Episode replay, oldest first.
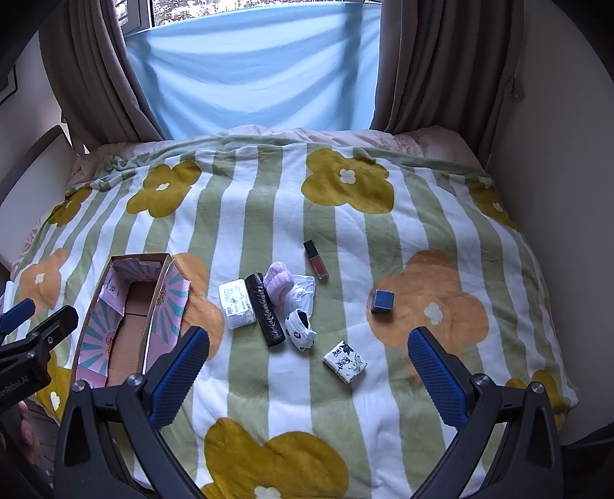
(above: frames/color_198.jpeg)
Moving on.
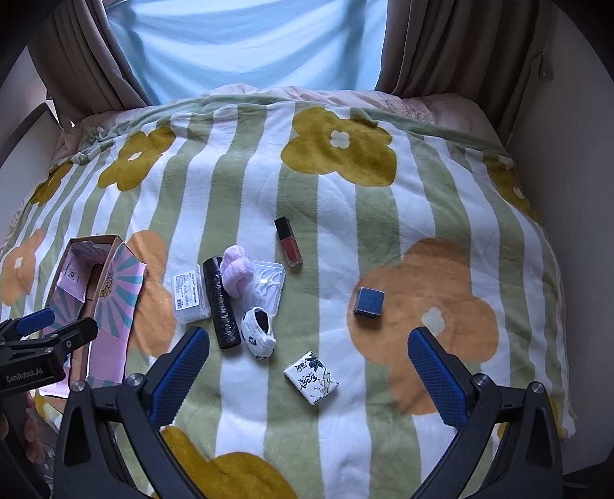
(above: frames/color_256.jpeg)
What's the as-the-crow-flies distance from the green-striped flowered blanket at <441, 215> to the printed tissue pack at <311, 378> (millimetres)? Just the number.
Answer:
339
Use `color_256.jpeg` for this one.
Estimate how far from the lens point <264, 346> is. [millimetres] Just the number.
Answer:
299
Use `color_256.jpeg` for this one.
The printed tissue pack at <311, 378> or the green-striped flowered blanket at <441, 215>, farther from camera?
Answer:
green-striped flowered blanket
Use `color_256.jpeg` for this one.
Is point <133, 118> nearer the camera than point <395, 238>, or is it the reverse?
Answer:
point <395, 238>
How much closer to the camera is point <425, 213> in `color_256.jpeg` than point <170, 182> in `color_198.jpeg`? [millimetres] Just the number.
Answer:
263
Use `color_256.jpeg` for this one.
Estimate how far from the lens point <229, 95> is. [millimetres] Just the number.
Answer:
528
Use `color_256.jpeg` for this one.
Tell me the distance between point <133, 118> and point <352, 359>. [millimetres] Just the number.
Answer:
1052
